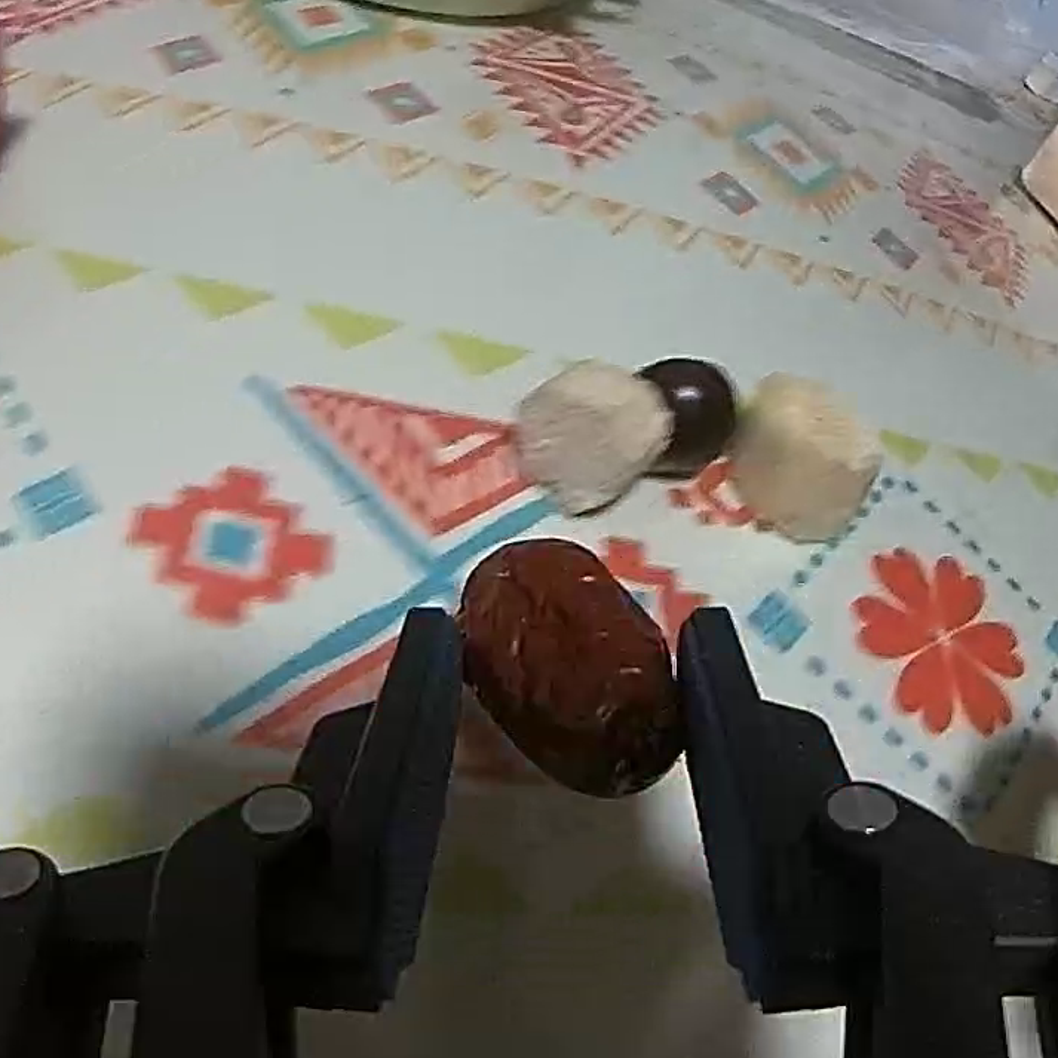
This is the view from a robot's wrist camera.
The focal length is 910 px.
Question: Is the rough dark red fruit at [569, 664] nearer to the camera than the dark round fruit at [701, 395], or the other way round?
Answer: The rough dark red fruit

Question: How wide do my fingers need to spread to hold the rough dark red fruit at [569, 664]?
Answer: 2.5cm

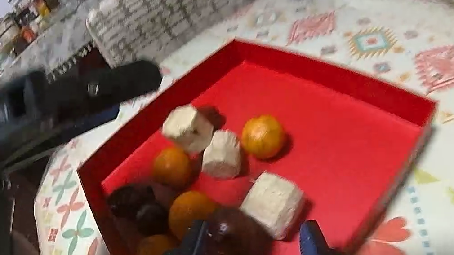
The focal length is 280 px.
Question: Is the red tray at [357, 129] nearer to the camera than the chunk at [274, 202], or the other way round?
Answer: The chunk

Question: How wide do my fingers need to spread to hold the chunk at [274, 202]?
Answer: 3.3cm

